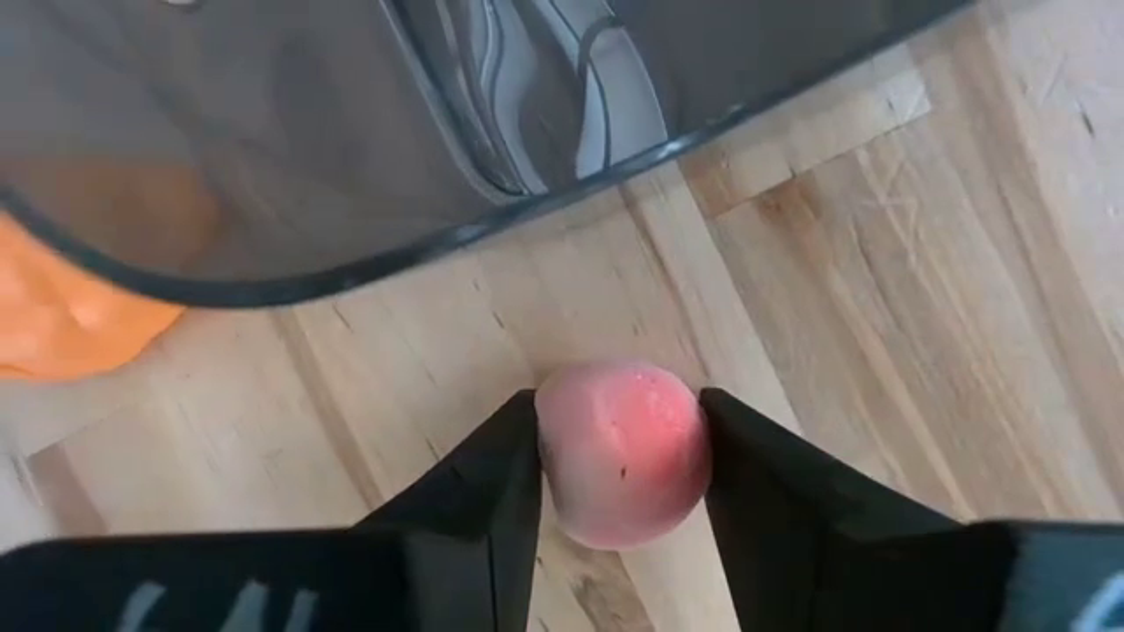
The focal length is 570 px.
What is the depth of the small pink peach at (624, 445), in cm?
9.7
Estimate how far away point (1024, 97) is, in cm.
9.8
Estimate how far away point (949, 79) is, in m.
0.10
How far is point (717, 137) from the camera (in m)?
0.11
